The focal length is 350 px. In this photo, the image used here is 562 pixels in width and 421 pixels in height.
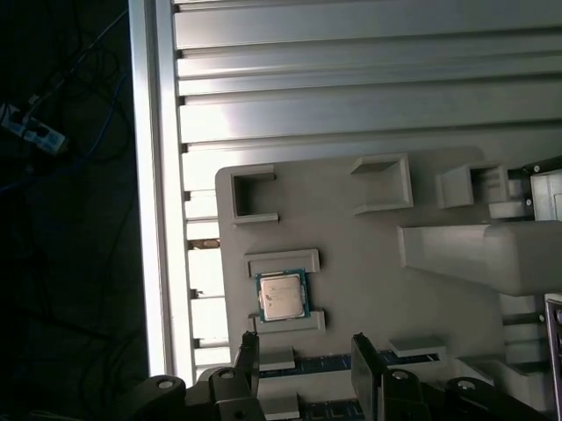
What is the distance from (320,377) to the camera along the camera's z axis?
272 millimetres

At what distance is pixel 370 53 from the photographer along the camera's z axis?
29.0 cm

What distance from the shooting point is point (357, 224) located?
0.277m

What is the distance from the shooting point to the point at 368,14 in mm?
291

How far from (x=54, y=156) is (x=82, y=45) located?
0.383m

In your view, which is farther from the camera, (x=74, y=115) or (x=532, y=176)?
(x=74, y=115)

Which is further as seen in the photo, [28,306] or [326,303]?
[28,306]

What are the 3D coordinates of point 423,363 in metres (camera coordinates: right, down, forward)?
(0.103, 0.105, 0.246)

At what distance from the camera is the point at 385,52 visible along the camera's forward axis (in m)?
0.290

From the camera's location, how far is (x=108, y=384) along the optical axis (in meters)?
1.108

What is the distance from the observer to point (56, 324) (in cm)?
110.8

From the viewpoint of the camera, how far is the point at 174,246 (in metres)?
0.284

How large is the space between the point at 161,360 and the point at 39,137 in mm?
1125

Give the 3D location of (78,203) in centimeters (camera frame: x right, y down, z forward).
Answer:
(-65.1, -4.6, 112.1)

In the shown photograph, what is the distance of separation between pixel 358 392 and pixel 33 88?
1396 millimetres

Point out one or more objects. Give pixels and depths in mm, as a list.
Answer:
- cpu (281, 297): 262 mm

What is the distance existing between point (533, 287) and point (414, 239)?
11.6cm
